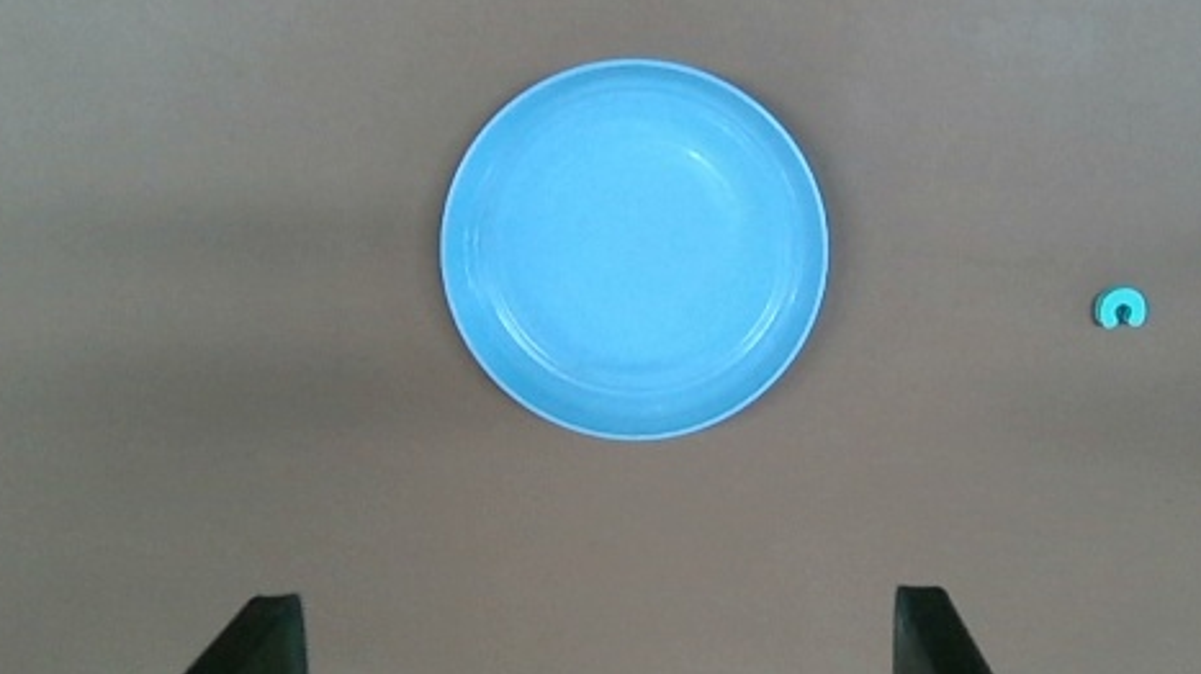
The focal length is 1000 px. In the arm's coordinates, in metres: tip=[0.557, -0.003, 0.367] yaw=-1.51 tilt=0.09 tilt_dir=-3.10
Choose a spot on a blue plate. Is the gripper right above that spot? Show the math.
Blue plate: at (639, 250)
Where the gripper would land: (650, 233)
Offset right in the picture ≈ -0.007 m
Offset up in the picture ≈ -0.009 m
Picture right, in the arm's axes = (cos(yaw), sin(yaw)) = (cos(-1.51), sin(-1.51)) = (0.061, -0.998)
Picture up, in the arm's axes = (-sin(yaw), cos(yaw)) = (0.998, 0.061)
Move = offset right × picture right + offset up × picture up = -0.007 × (0.061, -0.998) + (-0.009) × (0.998, 0.061) = (-0.009, 0.006) m
Goal = tip + move = (0.557, -0.003) + (-0.009, 0.006) = (0.548, 0.003) m
Distance to move = √((-0.009)² + 0.006²) = 0.011 m
Lined up (within 0.02 m)? 0.011 < 0.02, so yes
